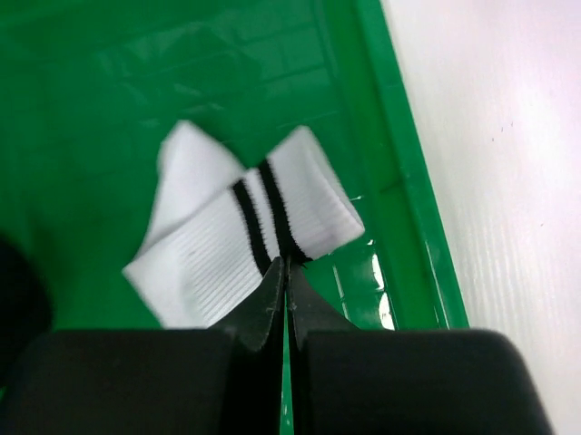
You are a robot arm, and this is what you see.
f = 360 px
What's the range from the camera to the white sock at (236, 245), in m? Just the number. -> 0.198
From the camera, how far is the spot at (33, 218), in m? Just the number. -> 0.223
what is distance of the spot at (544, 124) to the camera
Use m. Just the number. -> 0.202
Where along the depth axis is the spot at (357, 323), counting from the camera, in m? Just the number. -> 0.205
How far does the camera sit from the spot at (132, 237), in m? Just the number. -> 0.218
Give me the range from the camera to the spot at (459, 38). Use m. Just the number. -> 0.207
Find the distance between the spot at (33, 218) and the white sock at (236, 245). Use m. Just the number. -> 0.137
